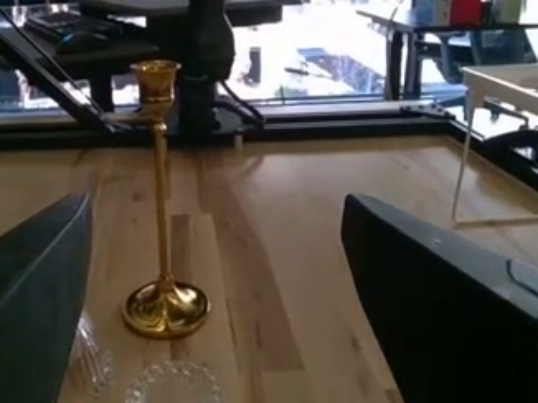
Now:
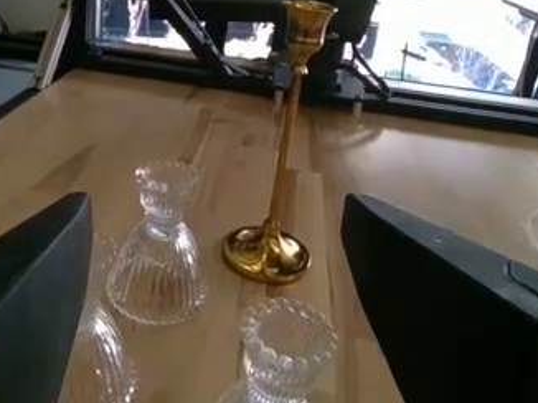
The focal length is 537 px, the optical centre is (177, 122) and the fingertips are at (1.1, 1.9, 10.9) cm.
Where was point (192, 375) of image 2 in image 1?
out of view
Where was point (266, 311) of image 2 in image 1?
[149, 380]
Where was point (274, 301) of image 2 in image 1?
[158, 367]
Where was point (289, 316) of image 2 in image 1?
[171, 379]
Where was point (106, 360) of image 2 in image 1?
out of view
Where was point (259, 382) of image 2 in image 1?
out of view
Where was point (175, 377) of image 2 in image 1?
out of view
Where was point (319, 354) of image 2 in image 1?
out of view
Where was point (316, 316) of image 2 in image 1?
[198, 371]
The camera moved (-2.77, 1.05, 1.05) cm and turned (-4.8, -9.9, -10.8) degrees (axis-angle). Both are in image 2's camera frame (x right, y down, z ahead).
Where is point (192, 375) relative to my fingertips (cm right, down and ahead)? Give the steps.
Same point in image 1: out of view, so can't triangulate
Depth by eye ~ 29.5 cm
Right of the camera = (x - centre x) * depth / focal length = (192 - 177) * 29.5 / 537 = 0.8 cm
Down from the camera = (y - centre y) * depth / focal length = (375 - 122) * 29.5 / 537 = 13.9 cm
From the fingertips = (right, down, depth) - fingertips = (0.8, 13.9, 29.5) - (1.1, 1.9, 10.9) = (-0.3, 12.0, 18.6) cm
Would closing now pinch that exact spot? no
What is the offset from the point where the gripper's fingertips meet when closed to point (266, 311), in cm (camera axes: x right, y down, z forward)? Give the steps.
Same point in image 1: (149, 380)
Lens distortion: small
Without the rotation = (149, 380) rotated by (4.8, 9.9, 10.8) degrees = (199, 326)
Disparity in x = 199 - 266 = -67 px
Pixels from centre = 199 - 177 = 22 px
Depth = (focal length * move right - pixels from centre * move ahead) / disparity = (537 * (-2.77) - 22 * 1.05) / (-67) = (-1487.49 - 23.1) / (-67) = -1510.59 / (-67) = 22.5 cm
Right of the camera = (x - centre x) * depth / focal length = (266 - 177) * 22.5 / 537 = 3.7 cm
Down from the camera = (y - centre y) * depth / focal length = (311 - 122) * 22.5 / 537 = 7.9 cm
From the fingertips = (right, down, depth) - fingertips = (3.7, 7.9, 22.5) - (1.1, 1.9, 10.9) = (2.6, 6.0, 11.6) cm
Would closing now pinch that exact spot? no
